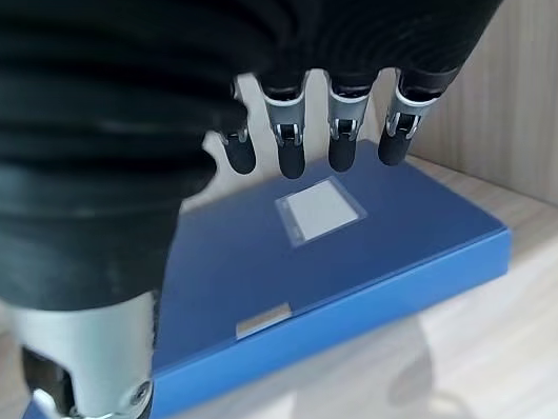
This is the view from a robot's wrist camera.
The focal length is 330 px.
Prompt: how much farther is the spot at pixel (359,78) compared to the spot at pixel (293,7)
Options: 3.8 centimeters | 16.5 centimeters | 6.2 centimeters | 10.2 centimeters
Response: 6.2 centimeters

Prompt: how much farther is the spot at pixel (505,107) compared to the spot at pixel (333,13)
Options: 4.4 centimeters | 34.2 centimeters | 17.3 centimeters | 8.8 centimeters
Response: 17.3 centimeters

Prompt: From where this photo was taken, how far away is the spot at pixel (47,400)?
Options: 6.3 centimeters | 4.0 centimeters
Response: 6.3 centimeters

